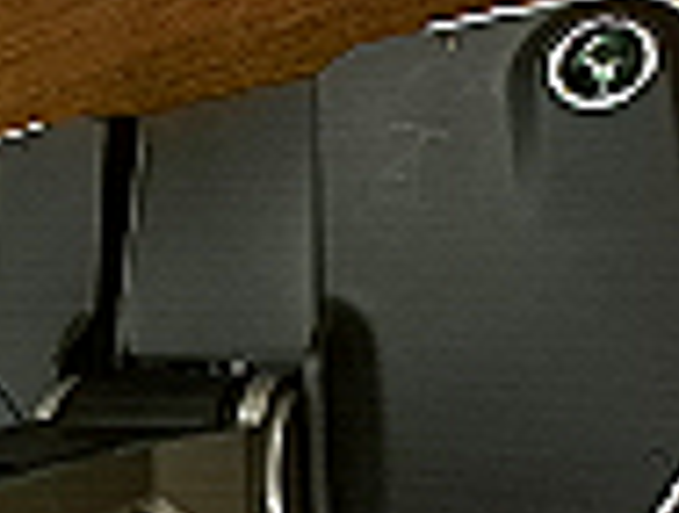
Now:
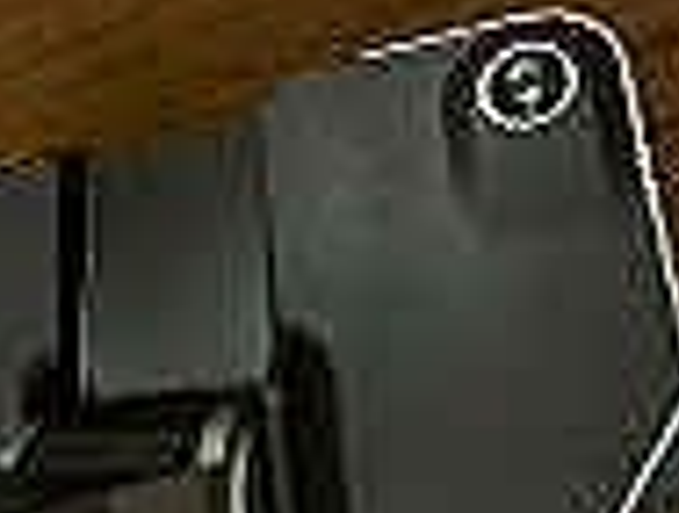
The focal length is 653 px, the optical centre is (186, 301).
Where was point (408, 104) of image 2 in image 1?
[474, 78]
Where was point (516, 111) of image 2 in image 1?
[587, 90]
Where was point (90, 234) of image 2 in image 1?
[135, 196]
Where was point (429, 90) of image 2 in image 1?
[499, 64]
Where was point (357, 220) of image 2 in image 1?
[411, 193]
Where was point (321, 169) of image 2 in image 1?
[377, 140]
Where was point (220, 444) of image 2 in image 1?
[258, 407]
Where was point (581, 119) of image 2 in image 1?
[656, 100]
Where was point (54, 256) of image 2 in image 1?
[99, 215]
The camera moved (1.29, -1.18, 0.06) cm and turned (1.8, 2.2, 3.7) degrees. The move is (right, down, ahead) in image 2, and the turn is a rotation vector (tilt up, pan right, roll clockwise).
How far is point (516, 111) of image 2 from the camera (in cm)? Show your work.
In image 1: (587, 90)
Lens distortion: small
With the camera's turn undone = (587, 90) rotated by (-1.8, -2.2, -3.7) degrees = (536, 93)
Shift in x = 536 − 516 = 20 px
Pixels from centre = 536 − 186 = 350 px
Depth = (focal length × move right − pixels from centre × move ahead) / shift = (653 × 1.29 − 350 × 0.06) / 20 = (842.37 − 21) / 20 = 821.37 / 20 = 41.1 cm
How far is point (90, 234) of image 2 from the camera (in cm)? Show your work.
In image 1: (135, 196)
Lens distortion: small
With the camera's turn undone = (135, 196) rotated by (-1.8, -2.2, -3.7) degrees = (104, 221)
Shift in x = 104 − 90 = 14 px
Pixels from centre = 104 − 186 = -82 px
Depth = (focal length × move right − pixels from centre × move ahead) / shift = (653 × 1.29 − (-82) × 0.06) / 14 = (842.37 − (-4.92)) / 14 = 847.29 / 14 = 60.5 cm
